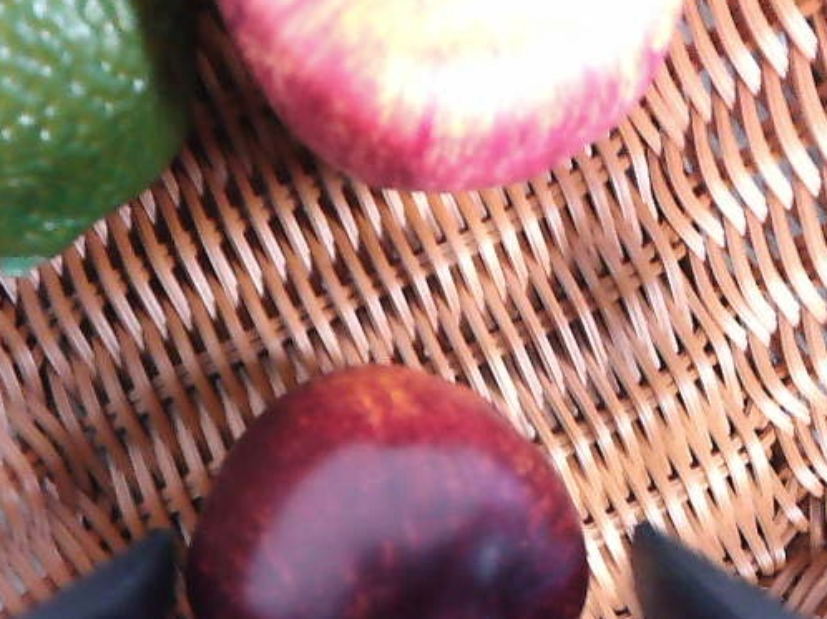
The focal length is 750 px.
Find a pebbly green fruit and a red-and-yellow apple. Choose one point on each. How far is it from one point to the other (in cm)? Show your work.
Pebbly green fruit: pixel (2, 98), depth ≈ 10.2 cm
Red-and-yellow apple: pixel (444, 57), depth ≈ 9.1 cm
Gap in the image plane ≈ 5.9 cm
Depth gap = 10.2 - 9.1 = 1.1 cm
Distance = √(gap in the image plane² + depth gap²) = √(5.9² + 1.1²) = 6.0 cm
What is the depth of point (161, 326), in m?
0.152
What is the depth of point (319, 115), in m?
0.099
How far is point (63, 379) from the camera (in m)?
0.149
